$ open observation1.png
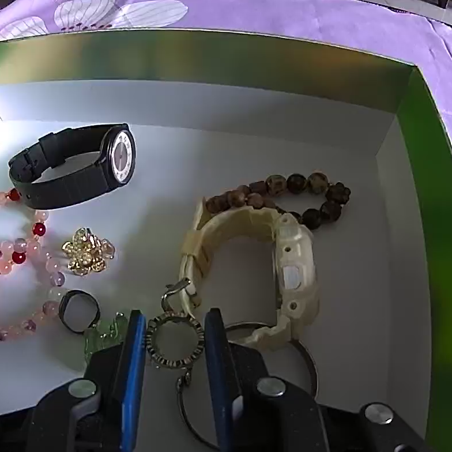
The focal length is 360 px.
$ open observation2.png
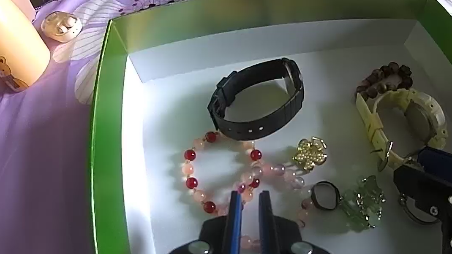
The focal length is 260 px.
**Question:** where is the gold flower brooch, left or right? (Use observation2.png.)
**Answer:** Right

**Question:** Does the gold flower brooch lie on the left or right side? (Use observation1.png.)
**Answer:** Left

